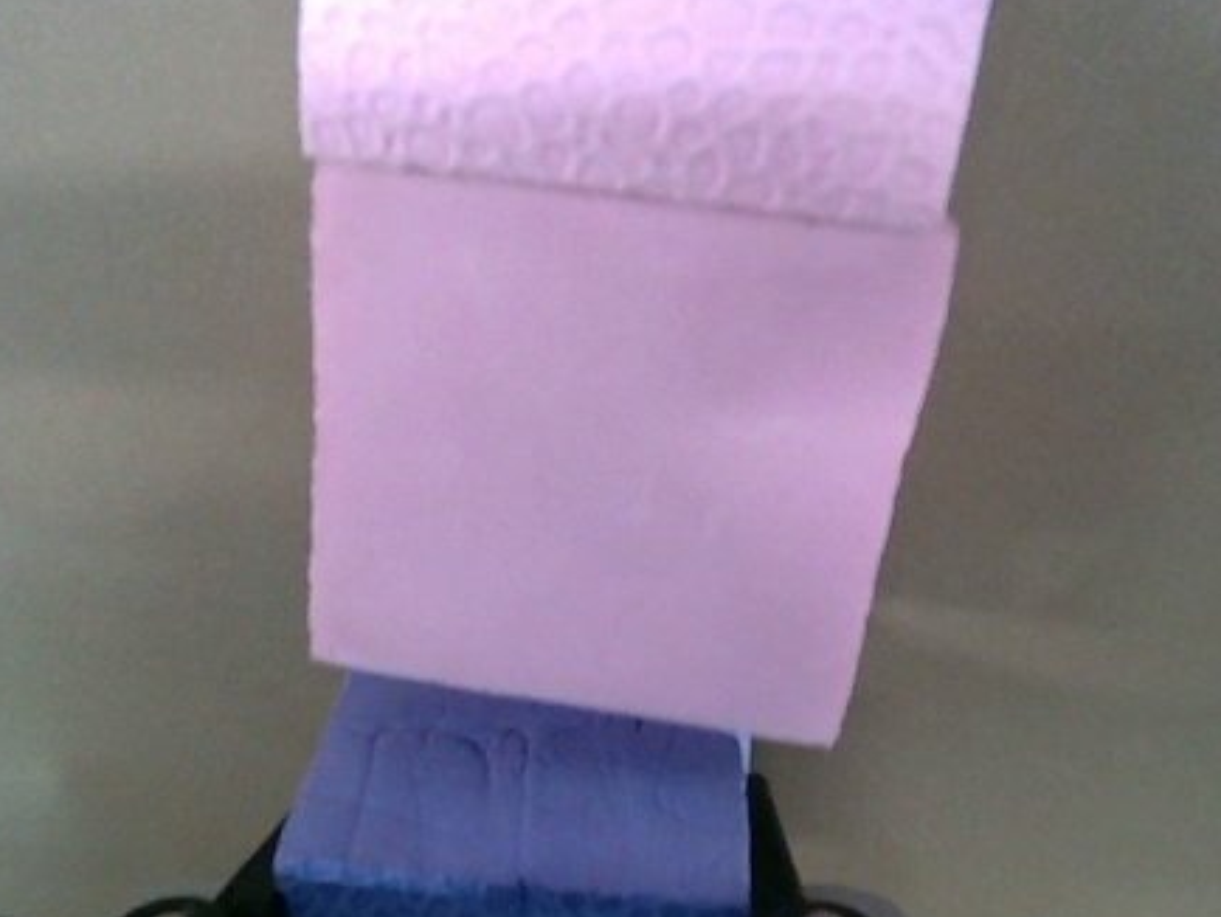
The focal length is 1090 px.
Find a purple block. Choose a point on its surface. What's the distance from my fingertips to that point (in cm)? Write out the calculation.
Where the fingertips would meet: pixel (539, 860), depth: about 16.4 cm
Purple block: pixel (519, 876), depth: about 12.0 cm
Ahead = object depth - fingertip depth = 12.0 - 16.4 = -4.4 cm
Right of the fingertips: about 0.0 cm
Down from the fingertips: about -1.5 cm
Straight-line distance = sqrt(ahead^2 + right^2 + down^2) = sqrt((-4.4)^2 + 0.0^2 + (-1.5)^2) = 4.6 cm
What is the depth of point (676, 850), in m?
0.124
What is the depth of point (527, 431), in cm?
11.7
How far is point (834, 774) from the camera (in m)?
0.191
